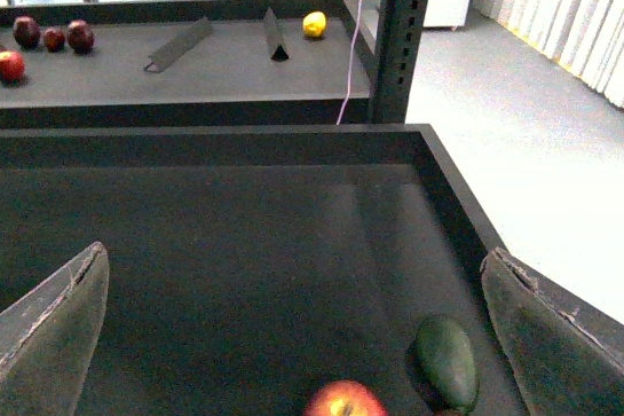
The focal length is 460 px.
Camera distance of the dark green fruit at pixel x=447, y=361 (cm)? Return JSON.

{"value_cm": 45.8}

How far should the hand move laterally to line up with the dark green fruit at pixel x=447, y=361 (cm)? Return JSON. Positive means left.

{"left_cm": -18.3}

Which way, up or down in the wrist camera picture, should the jaws move so they point straight at the dark green fruit at pixel x=447, y=361? Return JSON.

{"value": "down"}

